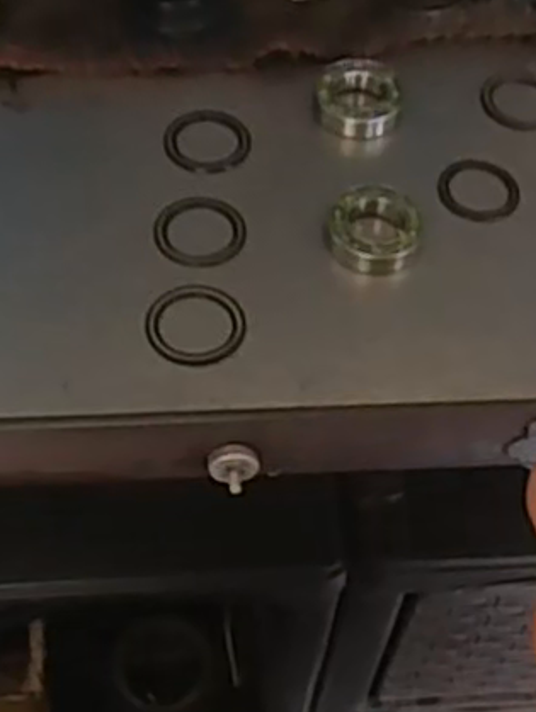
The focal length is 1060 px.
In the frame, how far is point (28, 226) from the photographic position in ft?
0.98

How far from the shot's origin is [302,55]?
0.34 m

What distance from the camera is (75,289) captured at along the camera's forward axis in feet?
0.93

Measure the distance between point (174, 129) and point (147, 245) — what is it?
4.3 cm

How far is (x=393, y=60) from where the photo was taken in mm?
342

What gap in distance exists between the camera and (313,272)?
0.965 ft

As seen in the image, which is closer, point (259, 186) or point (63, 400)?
point (63, 400)

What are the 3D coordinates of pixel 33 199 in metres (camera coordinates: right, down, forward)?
(-0.066, -0.043, 0.303)

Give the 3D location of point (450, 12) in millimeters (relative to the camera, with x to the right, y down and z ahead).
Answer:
(58, -108, 349)

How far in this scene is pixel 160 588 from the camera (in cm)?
37.4

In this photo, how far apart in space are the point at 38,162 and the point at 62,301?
0.05 m

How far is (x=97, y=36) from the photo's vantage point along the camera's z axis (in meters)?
0.34

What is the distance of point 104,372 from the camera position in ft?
0.88

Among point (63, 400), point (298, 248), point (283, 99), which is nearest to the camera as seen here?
point (63, 400)

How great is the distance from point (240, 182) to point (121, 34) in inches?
2.60

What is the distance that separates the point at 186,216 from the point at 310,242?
0.04 metres

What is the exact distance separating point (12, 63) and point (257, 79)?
0.07m

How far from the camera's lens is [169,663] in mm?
460

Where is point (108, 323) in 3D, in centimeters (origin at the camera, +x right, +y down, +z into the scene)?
(-4.2, -0.8, 27.8)

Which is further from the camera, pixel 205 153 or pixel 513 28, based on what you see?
pixel 513 28

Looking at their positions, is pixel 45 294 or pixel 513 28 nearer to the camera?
pixel 45 294

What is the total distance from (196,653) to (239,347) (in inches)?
9.00

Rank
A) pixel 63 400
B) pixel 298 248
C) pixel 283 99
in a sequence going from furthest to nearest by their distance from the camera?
pixel 283 99 > pixel 298 248 > pixel 63 400
